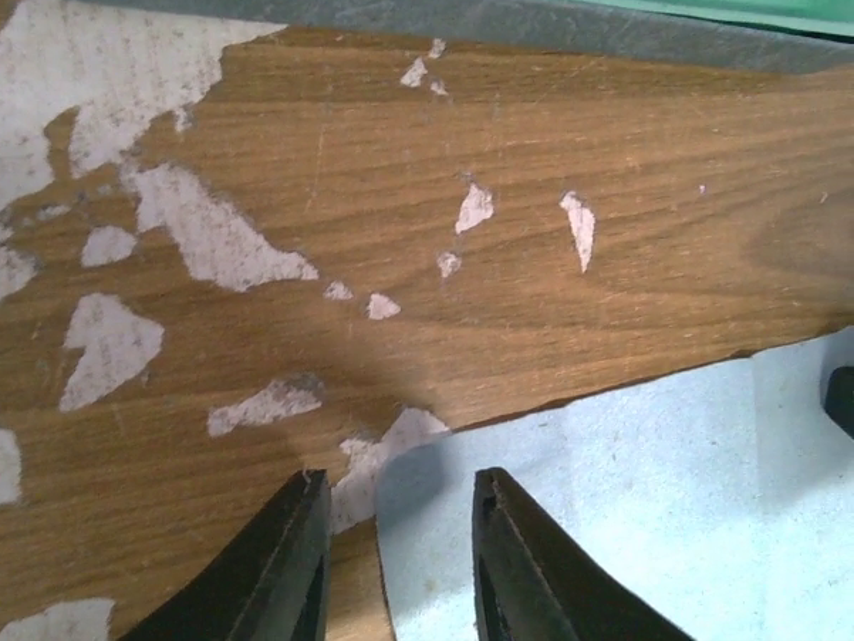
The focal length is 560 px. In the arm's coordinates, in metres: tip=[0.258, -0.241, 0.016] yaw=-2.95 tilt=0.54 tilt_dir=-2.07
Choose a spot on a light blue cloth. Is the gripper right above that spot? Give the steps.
Light blue cloth: pixel (704, 481)
Going straight down, the gripper lands at: (388, 492)
Gap right in the picture: about 0.076 m
Gap up in the picture: about -0.008 m
Picture right, in the arm's axes = (cos(yaw), sin(yaw)) = (cos(-2.95), sin(-2.95)) = (-0.982, -0.190)
Picture up, in the arm's axes = (-sin(yaw), cos(yaw)) = (0.190, -0.982)
Move = gap right * picture right + gap up * picture up = 0.076 * (-0.982, -0.190) + (-0.008) * (0.190, -0.982) = (-0.076, -0.007) m
Goal = tip + move = (0.258, -0.241) + (-0.076, -0.007) = (0.182, -0.248) m
Length of the move = sqrt((-0.076)^2 + (-0.007)^2) = 0.076 m
Lined up (within 0.02 m)? 0.076 >= 0.02, so no
